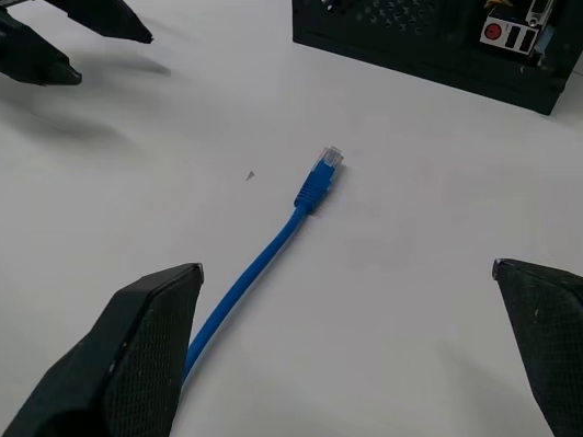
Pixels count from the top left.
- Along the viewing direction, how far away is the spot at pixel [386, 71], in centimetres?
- 30.5 cm
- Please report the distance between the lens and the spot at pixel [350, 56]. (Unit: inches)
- 12.5 in
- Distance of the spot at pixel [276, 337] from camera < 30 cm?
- Yes
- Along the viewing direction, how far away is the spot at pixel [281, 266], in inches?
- 7.3 in
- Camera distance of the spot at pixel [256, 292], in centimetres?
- 17.5 cm
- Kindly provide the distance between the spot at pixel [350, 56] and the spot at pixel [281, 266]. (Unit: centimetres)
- 19.6 cm
